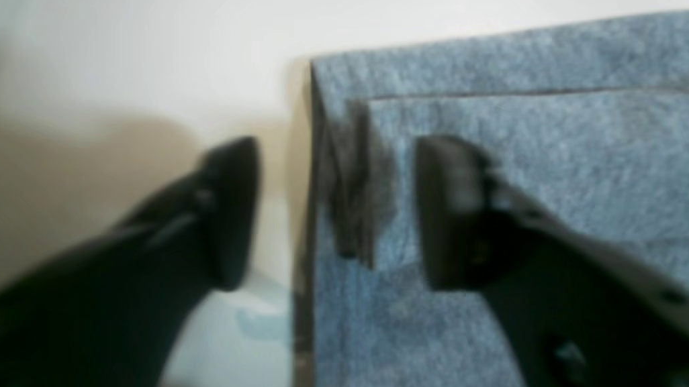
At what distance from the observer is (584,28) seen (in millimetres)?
155

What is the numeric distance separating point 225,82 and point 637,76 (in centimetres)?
18.2

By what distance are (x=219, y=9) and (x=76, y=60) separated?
0.221ft

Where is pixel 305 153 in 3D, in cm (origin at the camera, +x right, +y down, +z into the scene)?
(-1.8, -1.8, 16.6)

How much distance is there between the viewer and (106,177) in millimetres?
167

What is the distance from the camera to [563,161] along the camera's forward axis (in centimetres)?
13.3

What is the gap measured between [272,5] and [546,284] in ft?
0.475

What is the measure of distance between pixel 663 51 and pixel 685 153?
0.048 m

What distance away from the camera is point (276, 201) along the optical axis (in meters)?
0.171

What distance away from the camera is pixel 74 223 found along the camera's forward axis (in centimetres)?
17.2

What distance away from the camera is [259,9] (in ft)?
0.498

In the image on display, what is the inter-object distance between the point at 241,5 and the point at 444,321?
0.561ft

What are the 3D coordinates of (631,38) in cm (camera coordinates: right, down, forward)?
(12.5, -6.8, 15.5)

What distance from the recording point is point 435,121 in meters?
0.130

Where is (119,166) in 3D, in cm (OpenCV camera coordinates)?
(-10.3, -1.2, 16.6)

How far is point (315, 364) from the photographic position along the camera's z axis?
18.6cm

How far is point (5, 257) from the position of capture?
0.574ft

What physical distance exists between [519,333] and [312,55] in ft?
0.425
